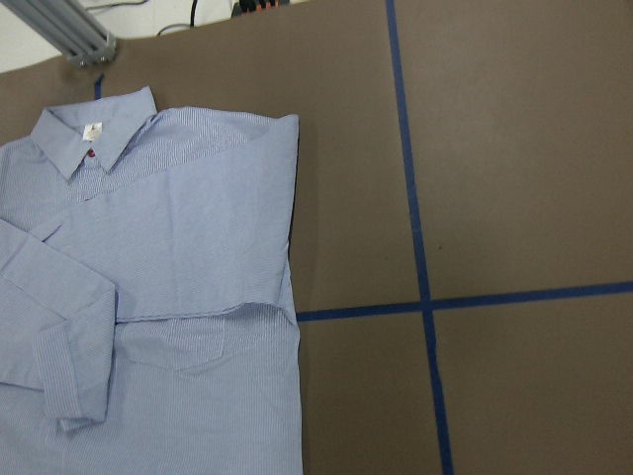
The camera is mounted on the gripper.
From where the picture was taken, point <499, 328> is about 42.6 centimetres away.
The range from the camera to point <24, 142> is 62.8 centimetres.
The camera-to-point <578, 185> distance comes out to 44.3 centimetres.
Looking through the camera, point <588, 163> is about 44.6 centimetres away.
